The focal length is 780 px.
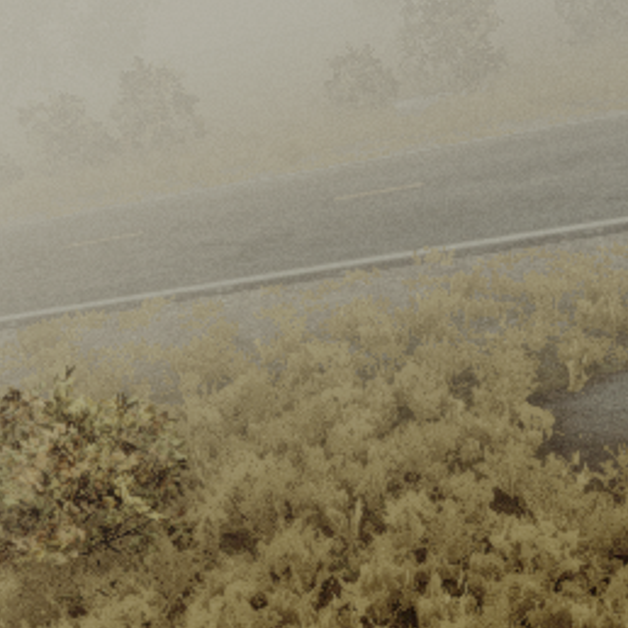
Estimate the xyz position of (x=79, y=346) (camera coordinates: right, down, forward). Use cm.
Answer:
(-375, 53, 1190)

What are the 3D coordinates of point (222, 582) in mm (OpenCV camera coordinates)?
(-812, 2358, 6586)

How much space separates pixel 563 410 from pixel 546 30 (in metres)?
30.4

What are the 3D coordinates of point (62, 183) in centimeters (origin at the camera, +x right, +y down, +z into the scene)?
(-799, -406, 2389)

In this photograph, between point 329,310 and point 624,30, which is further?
point 624,30

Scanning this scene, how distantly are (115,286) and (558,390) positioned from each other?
310 inches

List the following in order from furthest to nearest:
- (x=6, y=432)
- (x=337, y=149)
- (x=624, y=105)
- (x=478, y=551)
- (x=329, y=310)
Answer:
(x=337, y=149), (x=624, y=105), (x=329, y=310), (x=478, y=551), (x=6, y=432)

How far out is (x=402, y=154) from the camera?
19.9 metres

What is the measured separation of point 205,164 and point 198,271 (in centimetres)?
941

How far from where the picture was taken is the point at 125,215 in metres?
18.5

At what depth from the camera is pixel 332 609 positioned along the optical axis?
20.0 feet

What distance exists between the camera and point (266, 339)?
1131 centimetres

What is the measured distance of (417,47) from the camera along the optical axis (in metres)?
27.3

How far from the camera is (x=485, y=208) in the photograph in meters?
14.7

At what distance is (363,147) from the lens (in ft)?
71.7

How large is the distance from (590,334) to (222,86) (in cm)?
3138

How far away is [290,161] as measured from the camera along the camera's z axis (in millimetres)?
21743

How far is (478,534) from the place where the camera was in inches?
267

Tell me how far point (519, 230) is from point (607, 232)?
1246 mm

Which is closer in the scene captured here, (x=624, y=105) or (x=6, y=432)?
(x=6, y=432)

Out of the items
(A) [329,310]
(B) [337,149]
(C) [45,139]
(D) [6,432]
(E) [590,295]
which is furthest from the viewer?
(C) [45,139]

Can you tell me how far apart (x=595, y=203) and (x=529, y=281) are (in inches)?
162

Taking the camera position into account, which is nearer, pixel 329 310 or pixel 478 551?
pixel 478 551
